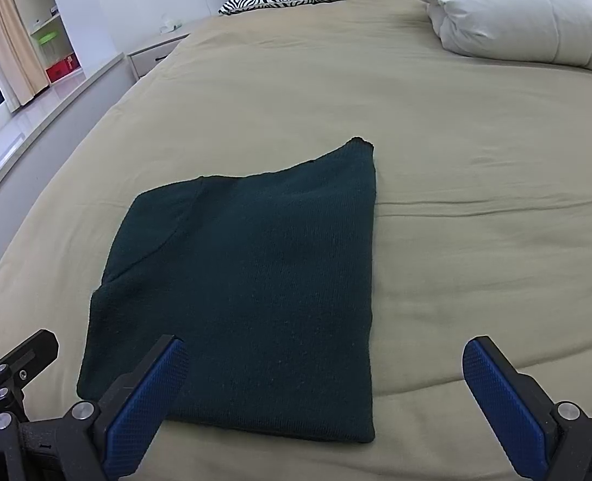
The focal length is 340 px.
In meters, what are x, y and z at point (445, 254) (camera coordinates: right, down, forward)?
(0.097, 0.009, 0.207)

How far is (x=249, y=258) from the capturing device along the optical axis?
227 mm

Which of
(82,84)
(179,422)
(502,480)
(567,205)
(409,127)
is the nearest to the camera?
(502,480)

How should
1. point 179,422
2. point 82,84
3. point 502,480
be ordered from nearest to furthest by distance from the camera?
point 502,480 < point 179,422 < point 82,84

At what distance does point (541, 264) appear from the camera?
183 millimetres

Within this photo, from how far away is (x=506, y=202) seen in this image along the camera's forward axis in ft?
0.74

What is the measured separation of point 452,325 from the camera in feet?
0.57

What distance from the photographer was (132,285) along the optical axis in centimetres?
23.2

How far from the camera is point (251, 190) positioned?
0.913 feet

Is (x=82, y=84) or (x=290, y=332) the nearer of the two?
(x=290, y=332)

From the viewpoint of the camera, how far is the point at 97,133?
19.97 inches

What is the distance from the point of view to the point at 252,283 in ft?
0.70

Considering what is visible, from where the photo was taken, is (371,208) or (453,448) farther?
(371,208)

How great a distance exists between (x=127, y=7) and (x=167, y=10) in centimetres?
23.3

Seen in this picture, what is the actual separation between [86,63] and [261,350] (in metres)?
1.99

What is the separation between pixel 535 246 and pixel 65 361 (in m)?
0.35

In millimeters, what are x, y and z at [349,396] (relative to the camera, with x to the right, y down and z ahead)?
(26, 79, 160)

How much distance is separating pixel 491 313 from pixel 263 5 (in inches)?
52.29

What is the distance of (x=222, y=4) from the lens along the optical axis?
1.47 m

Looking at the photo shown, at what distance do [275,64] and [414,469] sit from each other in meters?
0.57

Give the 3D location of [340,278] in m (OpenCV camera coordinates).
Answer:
(0.026, 0.023, 0.204)

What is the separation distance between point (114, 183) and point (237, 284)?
0.824ft

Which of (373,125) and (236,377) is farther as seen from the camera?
(373,125)
